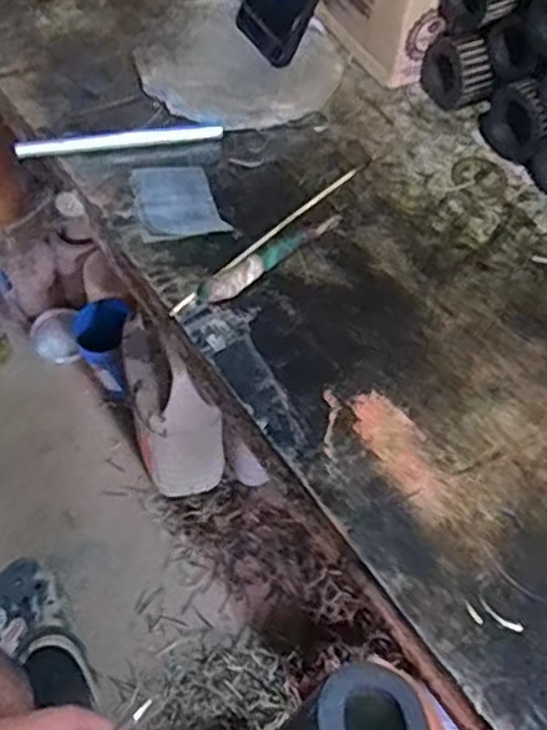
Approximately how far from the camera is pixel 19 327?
1128 mm

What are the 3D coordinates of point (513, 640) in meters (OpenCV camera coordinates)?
(0.132, 0.152, 0.427)

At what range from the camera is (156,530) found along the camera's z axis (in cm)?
99.1

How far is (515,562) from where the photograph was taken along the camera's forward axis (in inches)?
17.84

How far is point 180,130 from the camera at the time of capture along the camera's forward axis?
0.630m

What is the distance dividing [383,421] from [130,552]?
1.889 feet

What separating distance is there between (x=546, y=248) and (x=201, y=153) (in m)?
0.274

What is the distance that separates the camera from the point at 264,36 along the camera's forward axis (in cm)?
67.2

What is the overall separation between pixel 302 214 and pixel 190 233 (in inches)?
3.39

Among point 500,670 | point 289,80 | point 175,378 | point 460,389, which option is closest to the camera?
point 500,670

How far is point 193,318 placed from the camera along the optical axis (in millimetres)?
535

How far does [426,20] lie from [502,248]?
0.204 meters

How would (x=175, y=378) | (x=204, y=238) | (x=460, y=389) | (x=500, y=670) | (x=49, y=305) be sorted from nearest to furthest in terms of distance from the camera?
(x=500, y=670) → (x=460, y=389) → (x=204, y=238) → (x=175, y=378) → (x=49, y=305)

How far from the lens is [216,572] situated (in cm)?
96.2

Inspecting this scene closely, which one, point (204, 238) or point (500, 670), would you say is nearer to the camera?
point (500, 670)

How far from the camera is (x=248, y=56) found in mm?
673

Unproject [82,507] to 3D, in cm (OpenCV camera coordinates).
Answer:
(-25.2, 18.8, 100.4)

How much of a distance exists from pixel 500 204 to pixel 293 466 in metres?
0.286

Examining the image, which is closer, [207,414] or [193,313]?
[193,313]

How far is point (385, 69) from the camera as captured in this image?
0.680m

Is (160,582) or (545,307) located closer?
(545,307)

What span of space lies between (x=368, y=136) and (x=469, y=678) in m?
0.428

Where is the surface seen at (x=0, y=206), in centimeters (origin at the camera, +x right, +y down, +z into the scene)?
(-35.1, -20.3, 99.1)
